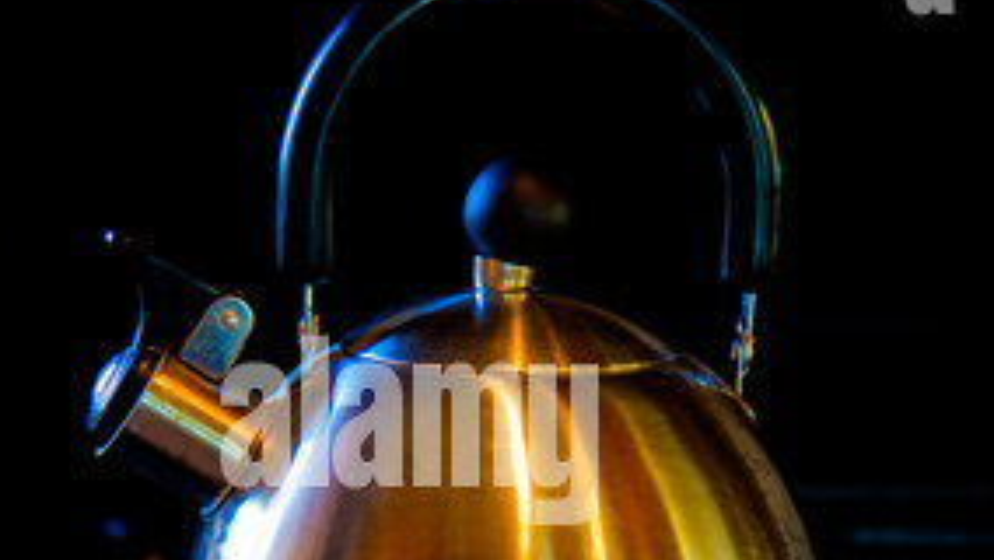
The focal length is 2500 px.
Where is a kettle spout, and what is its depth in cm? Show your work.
Location: (176, 393)
Opposite edges: (173, 488), (183, 274)
Apparent size = sqrt((183 - 173)^2 + (488 - 274)^2) = 214 px
Real size: about 6.4 cm
Depth = focal length * real size / apparent size = 2500 * 6.4 / 214 = 74.8 cm
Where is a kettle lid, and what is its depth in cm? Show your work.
Location: (509, 295)
Opposite edges: (344, 341), (659, 341)
Apparent size = 659 - 344 = 315 px
Real size: about 9.4 cm
Depth = focal length * real size / apparent size = 2500 * 9.4 / 315 = 74.6 cm
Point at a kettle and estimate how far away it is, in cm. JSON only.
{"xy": [477, 544], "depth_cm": 69.6}
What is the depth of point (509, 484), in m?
0.705
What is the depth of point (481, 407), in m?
0.717
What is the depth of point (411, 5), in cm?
72.6
